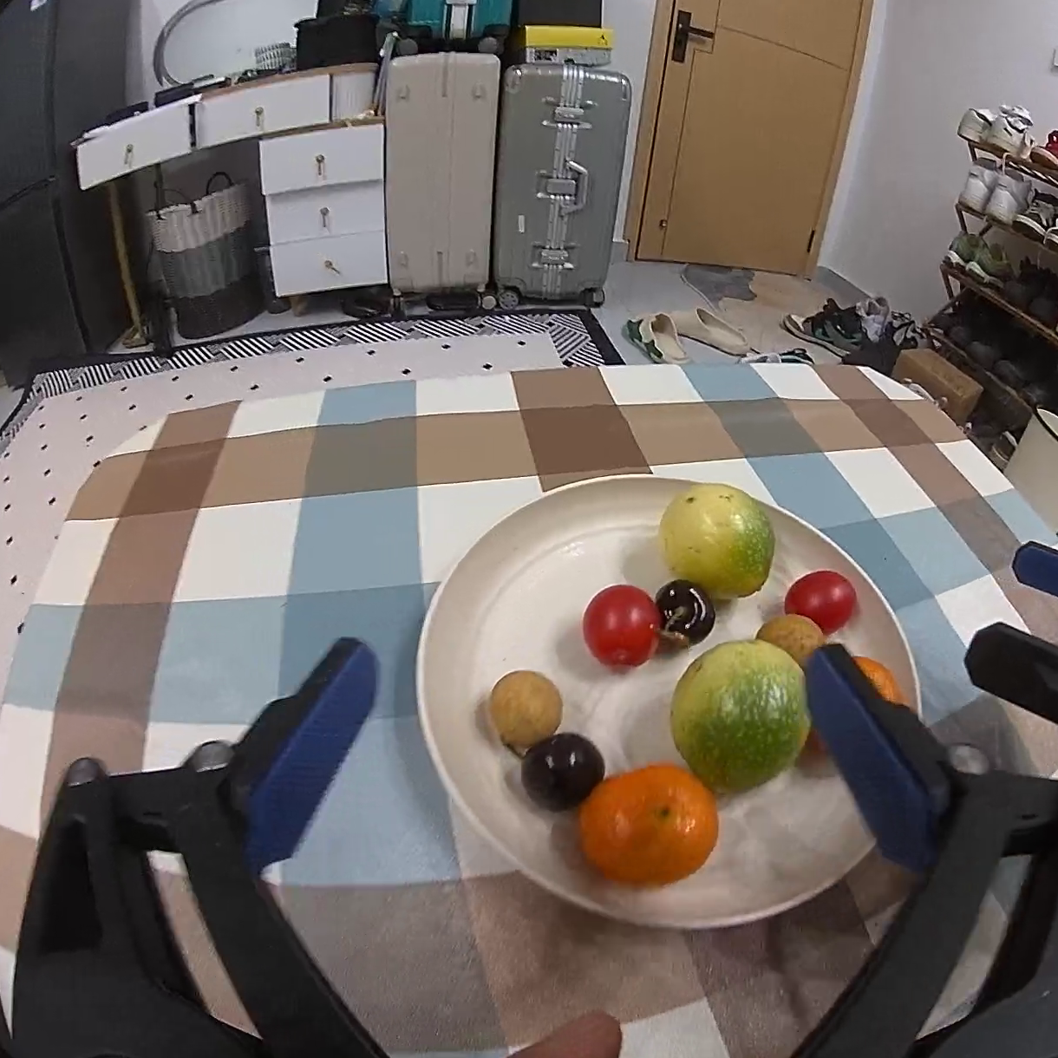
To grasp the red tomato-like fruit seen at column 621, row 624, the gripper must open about 2.9 centimeters.
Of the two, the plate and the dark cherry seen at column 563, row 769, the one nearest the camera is the dark cherry.
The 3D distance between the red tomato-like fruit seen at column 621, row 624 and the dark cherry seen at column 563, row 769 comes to 5.9 centimeters.
